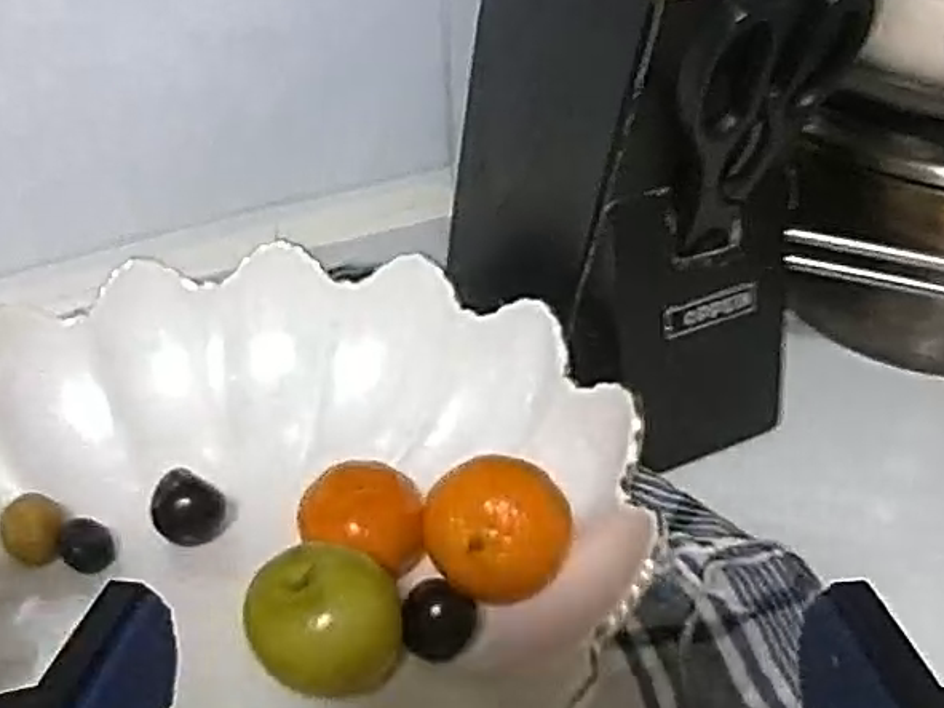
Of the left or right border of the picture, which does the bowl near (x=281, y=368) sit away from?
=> right
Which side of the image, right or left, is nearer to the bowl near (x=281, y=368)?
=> left
